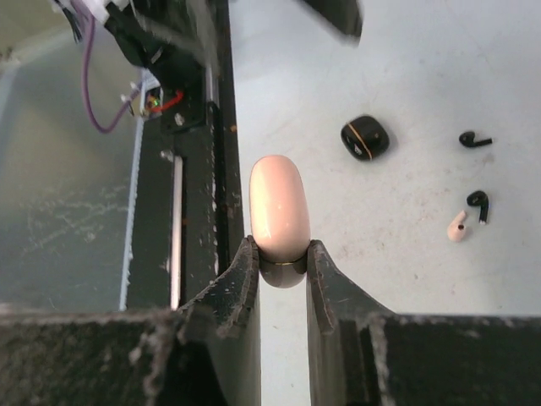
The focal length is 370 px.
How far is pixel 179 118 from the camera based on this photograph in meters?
0.53

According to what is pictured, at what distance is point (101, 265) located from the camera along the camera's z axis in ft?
1.54

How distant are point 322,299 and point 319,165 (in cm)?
34.4

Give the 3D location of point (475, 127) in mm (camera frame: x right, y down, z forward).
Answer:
(215, -79, 368)

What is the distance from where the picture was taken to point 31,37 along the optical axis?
85.7 cm

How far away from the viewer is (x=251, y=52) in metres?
0.55

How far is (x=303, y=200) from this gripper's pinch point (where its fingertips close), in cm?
2.1

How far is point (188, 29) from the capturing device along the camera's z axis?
197 mm

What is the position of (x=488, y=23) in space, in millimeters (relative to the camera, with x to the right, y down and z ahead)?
(260, -214, 418)

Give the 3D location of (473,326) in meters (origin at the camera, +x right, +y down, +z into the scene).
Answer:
(0.019, 0.011, 0.033)

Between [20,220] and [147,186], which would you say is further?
[20,220]

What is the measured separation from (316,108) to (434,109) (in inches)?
5.52

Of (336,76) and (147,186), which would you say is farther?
(147,186)

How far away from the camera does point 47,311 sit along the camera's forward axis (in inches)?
18.48

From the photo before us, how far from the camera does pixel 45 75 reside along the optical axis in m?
0.75

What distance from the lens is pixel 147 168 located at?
1.696 ft

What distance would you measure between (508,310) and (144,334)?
13.34 inches

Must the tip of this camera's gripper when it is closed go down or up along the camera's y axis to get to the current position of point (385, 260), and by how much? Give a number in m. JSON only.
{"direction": "down", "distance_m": 0.037}

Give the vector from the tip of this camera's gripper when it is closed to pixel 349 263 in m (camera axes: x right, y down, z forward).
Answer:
(0.072, 0.042, 0.208)

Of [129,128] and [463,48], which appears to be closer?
[463,48]

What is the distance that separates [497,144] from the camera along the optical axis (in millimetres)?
352

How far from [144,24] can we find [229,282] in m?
0.17

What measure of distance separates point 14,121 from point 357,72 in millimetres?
651

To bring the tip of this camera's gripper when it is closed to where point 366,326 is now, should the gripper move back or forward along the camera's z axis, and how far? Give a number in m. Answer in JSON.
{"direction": "back", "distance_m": 0.113}

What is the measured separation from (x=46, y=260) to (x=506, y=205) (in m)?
0.56

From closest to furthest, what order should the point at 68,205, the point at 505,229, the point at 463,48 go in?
the point at 505,229 < the point at 463,48 < the point at 68,205

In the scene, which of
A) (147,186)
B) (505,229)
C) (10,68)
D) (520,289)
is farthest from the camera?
(10,68)
